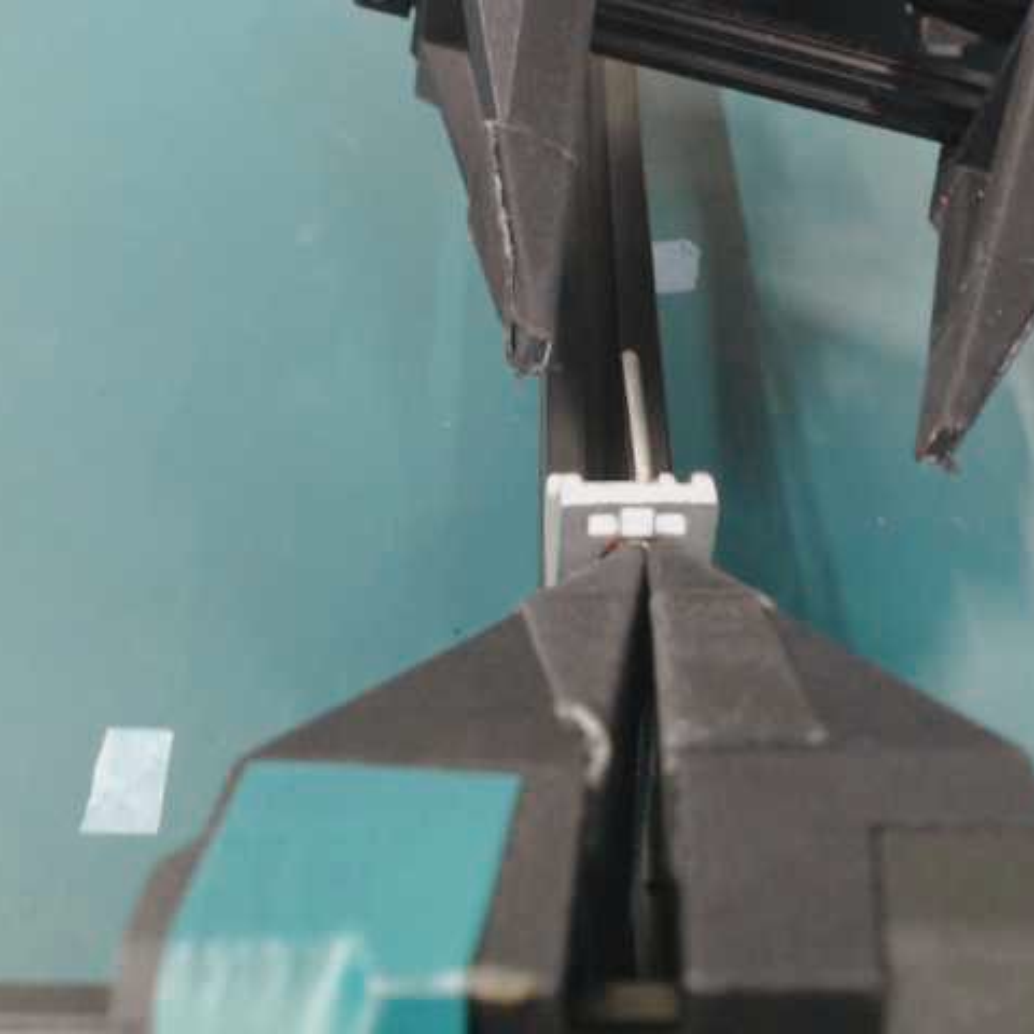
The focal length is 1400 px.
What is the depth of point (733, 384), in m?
0.282
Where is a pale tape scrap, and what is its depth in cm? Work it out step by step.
Pixel: (128, 780)
Edges: (90, 776), (167, 787)
Size in the image = sqrt((167 - 90)^2 + (787 - 776)^2) = 78 px
True size: about 1.2 cm
Distance = focal length * true size / size in the image = 1400 * 1.2 / 78 = 21.5 cm
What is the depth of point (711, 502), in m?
0.179
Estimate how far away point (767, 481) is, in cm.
26.4
